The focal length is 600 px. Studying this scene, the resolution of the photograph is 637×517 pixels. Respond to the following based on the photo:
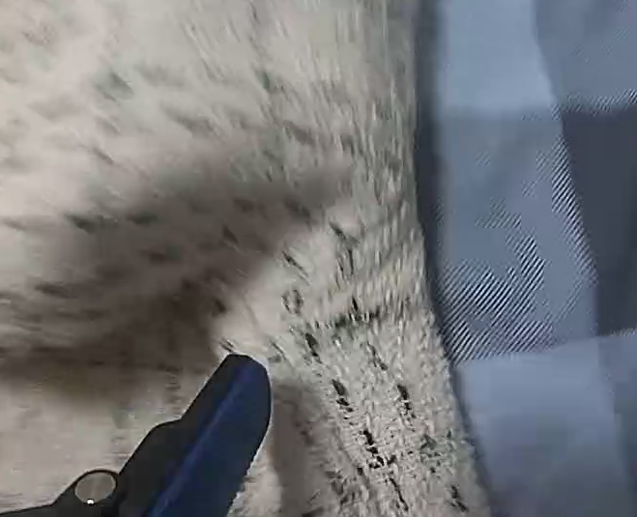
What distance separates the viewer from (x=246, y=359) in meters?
0.114

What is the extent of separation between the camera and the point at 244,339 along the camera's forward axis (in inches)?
5.50

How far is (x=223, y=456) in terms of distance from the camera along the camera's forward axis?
97 mm

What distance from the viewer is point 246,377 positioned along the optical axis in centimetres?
11.1

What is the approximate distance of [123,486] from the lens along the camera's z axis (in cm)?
8.0

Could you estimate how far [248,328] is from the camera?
0.140 meters

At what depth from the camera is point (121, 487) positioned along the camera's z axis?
80mm
